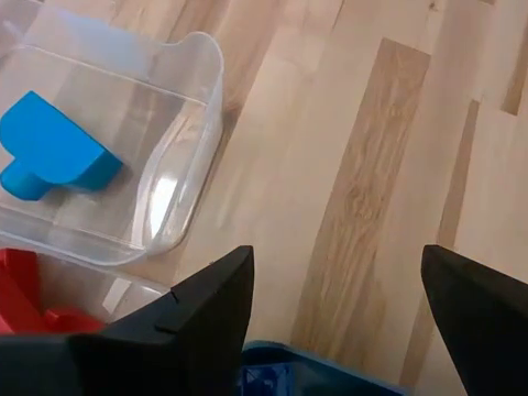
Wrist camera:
Needed: the hand-frame displacement taking the fingertips to the block seen at (61, 157). In m, please. Round it. Positive means right and down and forward. -> [-0.16, -0.01, 0.12]
